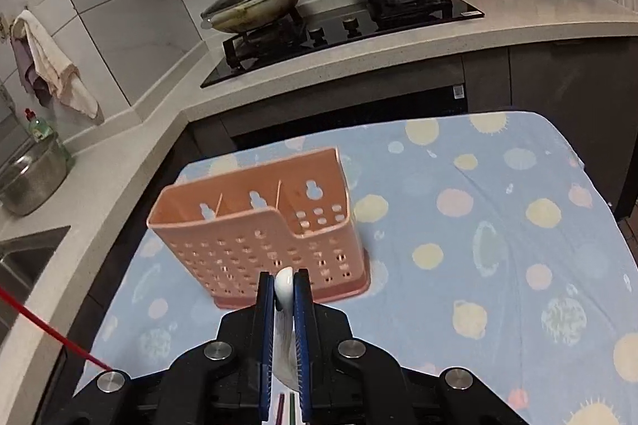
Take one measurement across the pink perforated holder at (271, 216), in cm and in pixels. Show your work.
Physical size: about 17.9 cm
Opposite edges: (180, 260), (351, 218)
Size in the image = sqrt((351 - 180)^2 + (260 - 218)^2) = 176 px
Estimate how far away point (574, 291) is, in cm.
23.9
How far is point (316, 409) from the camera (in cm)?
6.1
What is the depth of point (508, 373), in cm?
22.1
